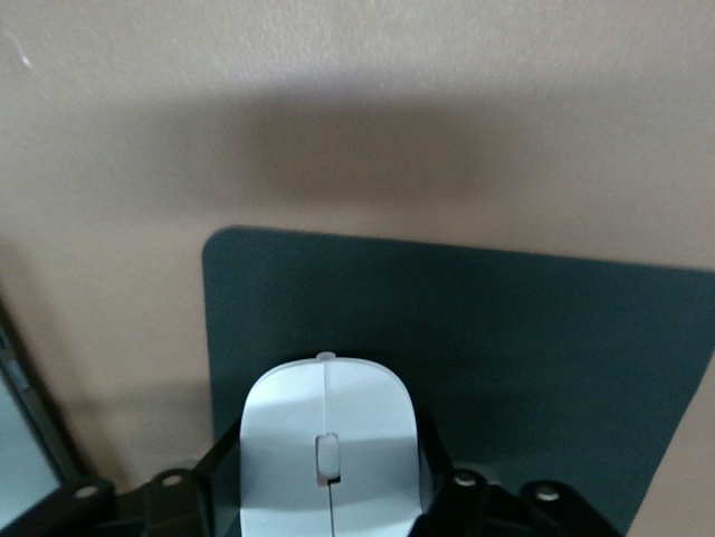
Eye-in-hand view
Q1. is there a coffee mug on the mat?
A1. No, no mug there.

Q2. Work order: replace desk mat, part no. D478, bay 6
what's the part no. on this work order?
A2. D478

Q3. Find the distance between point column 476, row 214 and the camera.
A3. 0.122 metres

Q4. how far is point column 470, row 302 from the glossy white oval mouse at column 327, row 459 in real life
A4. 0.064 metres

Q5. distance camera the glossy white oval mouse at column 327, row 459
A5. 0.131 metres

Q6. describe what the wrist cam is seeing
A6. A white computer mouse sits on a dark green-grey mat on a beige surface, with black gripper parts along the bottom edge and part of a dark-edged object at the left.

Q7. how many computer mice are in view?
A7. There is one mouse in view.

